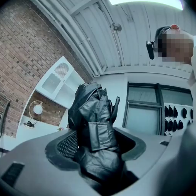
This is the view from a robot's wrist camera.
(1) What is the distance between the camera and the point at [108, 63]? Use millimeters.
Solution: 1722 mm
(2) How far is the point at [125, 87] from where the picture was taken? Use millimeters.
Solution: 1363 mm
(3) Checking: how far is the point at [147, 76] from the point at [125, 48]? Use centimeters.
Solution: 98.3 cm
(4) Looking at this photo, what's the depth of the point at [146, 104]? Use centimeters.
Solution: 117.9 cm
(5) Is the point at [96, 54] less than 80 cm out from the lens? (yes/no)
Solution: no
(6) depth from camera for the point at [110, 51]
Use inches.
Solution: 53.4 in
